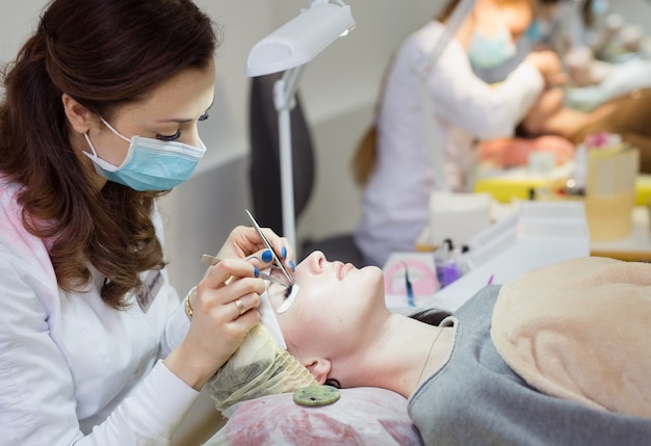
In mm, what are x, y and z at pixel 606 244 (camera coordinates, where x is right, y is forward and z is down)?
(851, 2180, 66)

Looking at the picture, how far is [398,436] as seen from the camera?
1.07 meters

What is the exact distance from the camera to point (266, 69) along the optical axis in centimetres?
114

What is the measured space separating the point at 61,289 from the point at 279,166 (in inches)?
48.4

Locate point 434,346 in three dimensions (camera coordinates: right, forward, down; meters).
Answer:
(0.19, 1.26, 0.22)

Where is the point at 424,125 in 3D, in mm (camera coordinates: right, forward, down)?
(331, 2400, -326)

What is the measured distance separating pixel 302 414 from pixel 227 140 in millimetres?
1626

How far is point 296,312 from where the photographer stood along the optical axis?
1.25 m

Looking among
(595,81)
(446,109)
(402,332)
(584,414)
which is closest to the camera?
(584,414)

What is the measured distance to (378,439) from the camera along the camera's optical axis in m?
1.04

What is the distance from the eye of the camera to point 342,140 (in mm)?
3580

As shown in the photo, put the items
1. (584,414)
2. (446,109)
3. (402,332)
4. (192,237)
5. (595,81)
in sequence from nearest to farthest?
(584,414) → (402,332) → (192,237) → (446,109) → (595,81)

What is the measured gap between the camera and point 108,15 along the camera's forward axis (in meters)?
1.00

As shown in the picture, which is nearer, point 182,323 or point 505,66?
point 182,323

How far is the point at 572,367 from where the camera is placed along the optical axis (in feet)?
3.45

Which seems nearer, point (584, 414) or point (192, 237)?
point (584, 414)

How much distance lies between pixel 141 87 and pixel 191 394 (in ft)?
1.52

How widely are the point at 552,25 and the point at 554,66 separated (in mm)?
552

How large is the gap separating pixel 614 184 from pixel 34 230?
5.73 ft

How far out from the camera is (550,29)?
137 inches

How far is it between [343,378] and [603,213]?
4.23 ft

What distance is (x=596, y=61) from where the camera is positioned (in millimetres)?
3670
